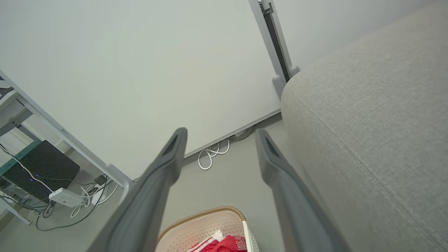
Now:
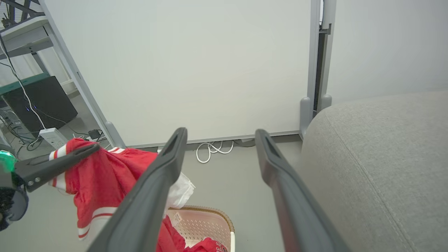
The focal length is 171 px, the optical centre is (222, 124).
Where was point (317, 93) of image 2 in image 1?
[285, 68]
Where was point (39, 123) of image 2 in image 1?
[45, 189]
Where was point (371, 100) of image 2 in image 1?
[324, 59]
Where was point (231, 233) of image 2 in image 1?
[243, 222]
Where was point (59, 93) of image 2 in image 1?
[55, 154]
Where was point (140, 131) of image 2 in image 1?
[139, 162]
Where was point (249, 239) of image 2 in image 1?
[267, 223]
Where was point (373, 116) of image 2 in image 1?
[326, 73]
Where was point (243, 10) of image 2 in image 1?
[187, 20]
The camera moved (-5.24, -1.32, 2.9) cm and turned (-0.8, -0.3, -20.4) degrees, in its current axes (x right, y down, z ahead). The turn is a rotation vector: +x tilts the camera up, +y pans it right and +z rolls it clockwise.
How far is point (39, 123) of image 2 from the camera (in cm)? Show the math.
In image 1: (45, 189)
Lens distortion: too large to triangulate
Estimated depth ≈ 145.0 cm
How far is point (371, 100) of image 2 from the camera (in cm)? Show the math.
In image 1: (324, 59)
Lens distortion: too large to triangulate
Estimated depth ≈ 39.3 cm
